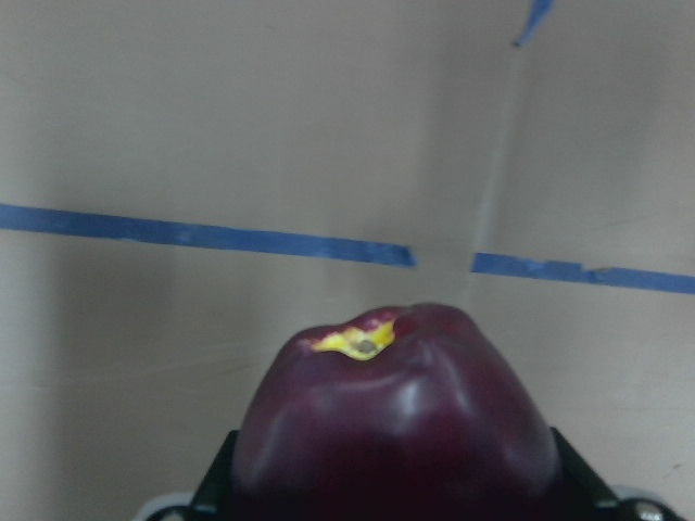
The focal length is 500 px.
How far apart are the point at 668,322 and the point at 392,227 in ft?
0.534

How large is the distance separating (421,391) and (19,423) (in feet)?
0.611

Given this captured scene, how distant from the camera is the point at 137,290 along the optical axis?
21.7 cm

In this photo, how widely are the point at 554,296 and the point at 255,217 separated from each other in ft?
0.498

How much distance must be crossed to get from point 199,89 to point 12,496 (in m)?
0.202

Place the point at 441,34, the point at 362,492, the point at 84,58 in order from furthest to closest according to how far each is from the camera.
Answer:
the point at 441,34 > the point at 84,58 > the point at 362,492

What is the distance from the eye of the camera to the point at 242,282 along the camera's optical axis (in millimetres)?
224

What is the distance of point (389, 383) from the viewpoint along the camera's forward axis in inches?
5.88

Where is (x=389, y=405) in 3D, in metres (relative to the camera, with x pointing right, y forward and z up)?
(0.011, 0.146, -0.041)

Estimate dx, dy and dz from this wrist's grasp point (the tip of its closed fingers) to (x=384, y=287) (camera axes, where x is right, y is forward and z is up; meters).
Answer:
(0.004, 0.075, 0.046)

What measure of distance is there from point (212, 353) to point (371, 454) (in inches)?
4.42

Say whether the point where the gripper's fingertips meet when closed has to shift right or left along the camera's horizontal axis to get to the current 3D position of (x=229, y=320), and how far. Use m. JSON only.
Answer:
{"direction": "left", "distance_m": 0.067}

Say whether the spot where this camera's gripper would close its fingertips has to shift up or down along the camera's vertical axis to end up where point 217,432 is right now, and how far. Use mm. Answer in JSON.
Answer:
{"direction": "down", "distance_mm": 23}

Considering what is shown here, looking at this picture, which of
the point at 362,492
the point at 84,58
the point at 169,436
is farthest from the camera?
the point at 169,436

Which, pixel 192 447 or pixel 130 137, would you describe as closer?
pixel 130 137

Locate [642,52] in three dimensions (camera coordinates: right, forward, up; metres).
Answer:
(0.135, 0.231, 0.097)

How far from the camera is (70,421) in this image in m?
0.225

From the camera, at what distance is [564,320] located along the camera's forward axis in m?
0.257

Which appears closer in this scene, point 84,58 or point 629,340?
point 84,58

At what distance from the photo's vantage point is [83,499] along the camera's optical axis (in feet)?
0.771

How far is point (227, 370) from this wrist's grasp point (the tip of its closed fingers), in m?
0.100

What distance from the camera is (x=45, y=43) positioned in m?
0.191

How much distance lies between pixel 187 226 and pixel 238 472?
11.8cm

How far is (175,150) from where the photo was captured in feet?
0.680

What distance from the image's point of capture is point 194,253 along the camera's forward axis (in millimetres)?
217

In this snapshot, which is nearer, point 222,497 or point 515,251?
point 222,497

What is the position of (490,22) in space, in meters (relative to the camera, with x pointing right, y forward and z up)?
(0.060, 0.217, 0.104)
